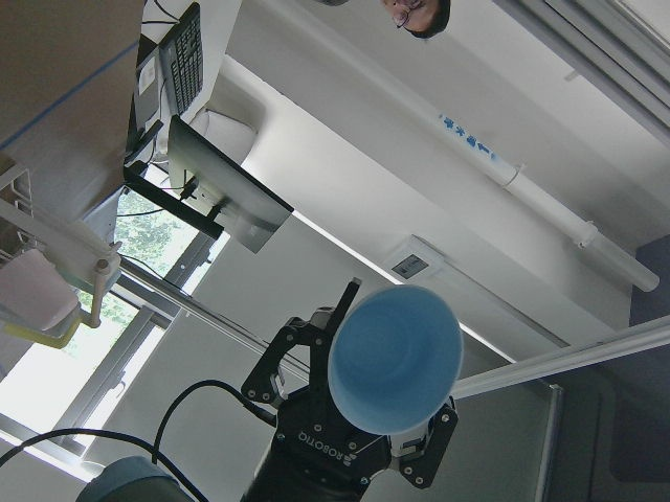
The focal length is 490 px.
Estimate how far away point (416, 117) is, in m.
2.532
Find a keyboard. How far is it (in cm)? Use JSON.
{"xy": [182, 44], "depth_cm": 115.4}
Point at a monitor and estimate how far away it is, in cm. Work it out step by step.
Location: (228, 194)
Edge pixels: (167, 148), (273, 232)
Span in the image = sqrt((273 - 167)**2 + (232 - 148)**2) = 135 px
Actual span ~ 31.2 cm
Depth = focal length * actual span / span in the image = 490 * 31.2 / 135 = 113.2 cm
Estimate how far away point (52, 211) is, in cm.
83.4
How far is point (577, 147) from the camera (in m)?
2.753
